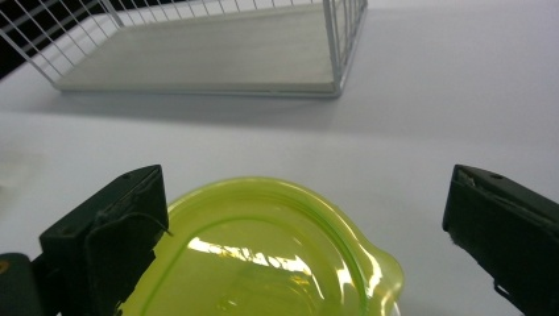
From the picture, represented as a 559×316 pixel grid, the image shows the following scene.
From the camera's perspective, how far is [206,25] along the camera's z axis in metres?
0.378

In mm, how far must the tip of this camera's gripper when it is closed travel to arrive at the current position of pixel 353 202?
81

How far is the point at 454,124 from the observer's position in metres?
0.199

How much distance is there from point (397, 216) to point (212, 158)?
14.6 centimetres

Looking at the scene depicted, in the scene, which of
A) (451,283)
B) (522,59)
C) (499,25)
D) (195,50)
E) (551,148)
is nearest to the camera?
(451,283)

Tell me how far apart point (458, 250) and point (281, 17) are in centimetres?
29.8

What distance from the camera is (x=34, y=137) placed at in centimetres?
33.7

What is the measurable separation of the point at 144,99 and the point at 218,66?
0.098m

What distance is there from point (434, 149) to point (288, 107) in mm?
121

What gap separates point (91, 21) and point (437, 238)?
67.7 cm

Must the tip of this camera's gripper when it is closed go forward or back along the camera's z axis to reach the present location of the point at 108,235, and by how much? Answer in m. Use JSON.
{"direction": "back", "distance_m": 0.048}

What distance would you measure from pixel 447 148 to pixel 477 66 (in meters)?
0.092

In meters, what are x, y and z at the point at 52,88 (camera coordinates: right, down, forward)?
(-0.327, -0.101, 0.410)

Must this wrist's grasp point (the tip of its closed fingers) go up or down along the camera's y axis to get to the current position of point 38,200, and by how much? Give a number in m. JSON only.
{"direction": "down", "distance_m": 0.031}

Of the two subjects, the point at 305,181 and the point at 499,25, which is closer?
the point at 305,181

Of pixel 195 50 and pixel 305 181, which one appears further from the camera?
pixel 195 50

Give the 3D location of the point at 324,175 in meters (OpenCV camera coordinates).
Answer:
(0.032, 0.012, 0.198)

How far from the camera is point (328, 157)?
0.681ft

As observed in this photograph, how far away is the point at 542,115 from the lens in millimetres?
187

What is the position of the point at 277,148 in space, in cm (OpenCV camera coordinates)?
(-0.1, -0.8, 22.6)

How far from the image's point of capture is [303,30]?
30.3cm

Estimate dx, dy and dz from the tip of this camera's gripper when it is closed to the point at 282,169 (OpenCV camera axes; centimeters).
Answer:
(-0.6, 0.0, 9.9)

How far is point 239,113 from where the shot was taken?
0.264 m

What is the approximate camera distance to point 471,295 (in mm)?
137

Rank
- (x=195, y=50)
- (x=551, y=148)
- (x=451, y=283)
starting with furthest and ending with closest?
(x=195, y=50) > (x=551, y=148) > (x=451, y=283)

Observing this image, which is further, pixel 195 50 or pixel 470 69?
pixel 195 50

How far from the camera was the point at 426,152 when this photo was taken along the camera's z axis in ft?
0.624
